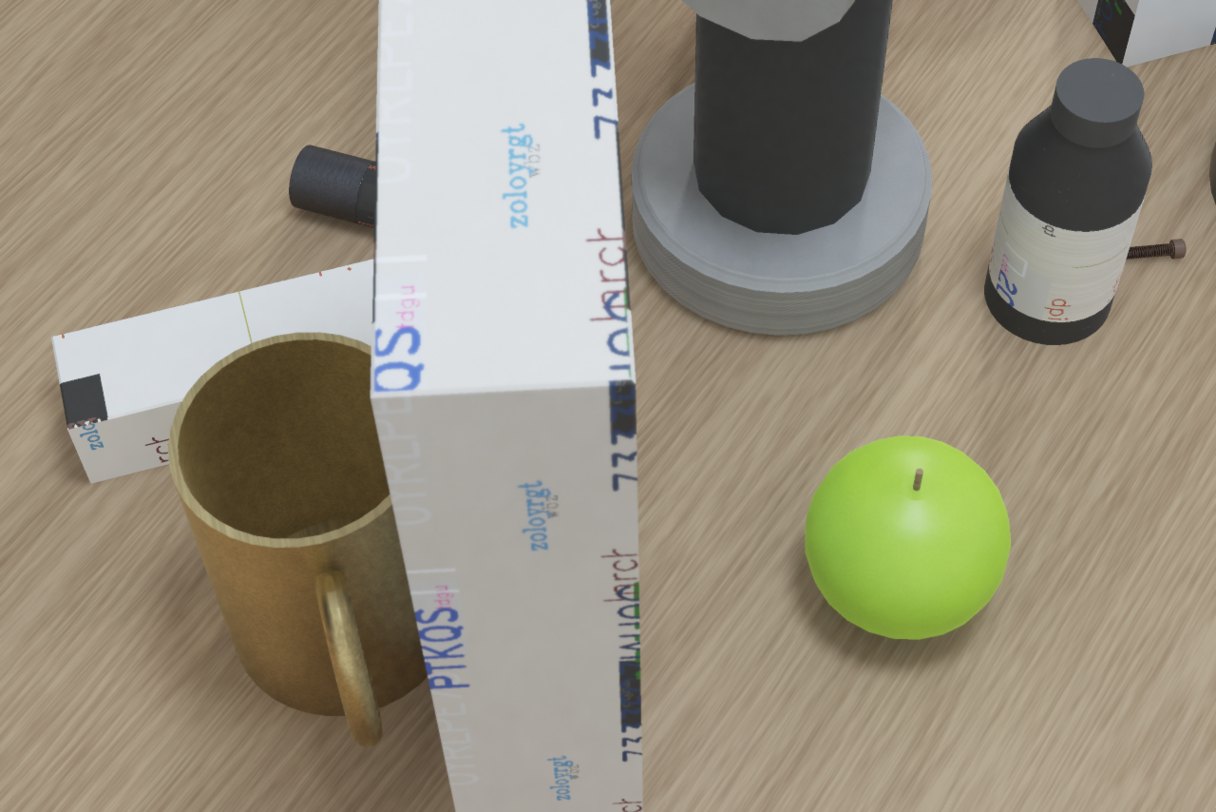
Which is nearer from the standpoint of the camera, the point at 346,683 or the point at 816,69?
the point at 346,683

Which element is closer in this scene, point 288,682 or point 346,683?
point 346,683

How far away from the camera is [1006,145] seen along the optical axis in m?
0.848

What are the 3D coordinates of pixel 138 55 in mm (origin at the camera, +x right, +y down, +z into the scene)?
(-203, -151, 887)

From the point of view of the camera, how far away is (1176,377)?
0.781 metres

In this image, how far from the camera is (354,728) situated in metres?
0.639

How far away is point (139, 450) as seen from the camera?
75.5cm

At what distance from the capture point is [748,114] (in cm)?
73.1

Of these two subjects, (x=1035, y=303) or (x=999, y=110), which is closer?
(x=1035, y=303)

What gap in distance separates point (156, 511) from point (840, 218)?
0.914 ft

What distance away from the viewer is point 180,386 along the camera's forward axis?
74.2 centimetres

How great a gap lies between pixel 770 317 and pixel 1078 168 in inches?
5.14

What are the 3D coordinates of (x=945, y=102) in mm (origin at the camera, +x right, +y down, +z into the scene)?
(142, -127, 862)

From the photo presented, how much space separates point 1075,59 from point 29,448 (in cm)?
45.8

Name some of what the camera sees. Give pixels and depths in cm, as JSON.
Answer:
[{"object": "bolt", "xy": [1160, 250], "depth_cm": 80.9}]

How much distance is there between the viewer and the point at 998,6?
0.893 meters

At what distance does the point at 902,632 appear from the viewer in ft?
2.267

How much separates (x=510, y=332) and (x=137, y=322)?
36.5 centimetres
